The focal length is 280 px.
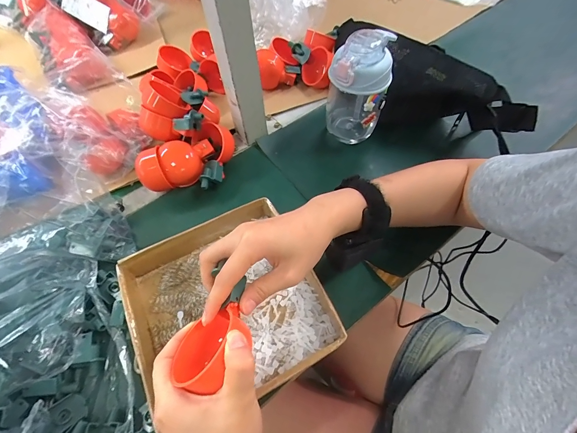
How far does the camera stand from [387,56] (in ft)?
1.190

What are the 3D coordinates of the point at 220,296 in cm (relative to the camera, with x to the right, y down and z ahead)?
(-5.6, 6.6, 23.3)

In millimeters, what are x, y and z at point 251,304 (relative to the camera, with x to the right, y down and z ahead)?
(-32, 76, 245)

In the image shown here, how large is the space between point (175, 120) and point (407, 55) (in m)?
0.372

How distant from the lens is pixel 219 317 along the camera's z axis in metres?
0.255

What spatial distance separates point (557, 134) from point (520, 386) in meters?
0.481

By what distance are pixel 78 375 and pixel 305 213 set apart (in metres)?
0.300

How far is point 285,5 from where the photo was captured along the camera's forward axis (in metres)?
0.541

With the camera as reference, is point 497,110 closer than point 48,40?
Yes

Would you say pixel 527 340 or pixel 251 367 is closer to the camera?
pixel 251 367

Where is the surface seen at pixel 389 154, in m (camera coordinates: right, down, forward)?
(0.162, -0.100, 0.458)

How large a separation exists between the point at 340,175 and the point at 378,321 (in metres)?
0.264

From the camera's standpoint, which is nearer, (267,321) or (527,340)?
(527,340)

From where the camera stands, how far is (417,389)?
390 mm

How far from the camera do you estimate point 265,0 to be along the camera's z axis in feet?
1.819

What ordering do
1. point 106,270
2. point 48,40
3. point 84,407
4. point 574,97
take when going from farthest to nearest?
point 48,40
point 574,97
point 106,270
point 84,407

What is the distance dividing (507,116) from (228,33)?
0.389 meters

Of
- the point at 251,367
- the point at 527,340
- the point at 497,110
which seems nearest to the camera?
the point at 251,367

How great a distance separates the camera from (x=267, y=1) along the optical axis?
551 mm

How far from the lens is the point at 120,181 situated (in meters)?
0.444

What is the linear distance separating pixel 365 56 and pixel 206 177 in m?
0.258

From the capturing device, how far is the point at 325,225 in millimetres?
257

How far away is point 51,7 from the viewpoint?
598 millimetres
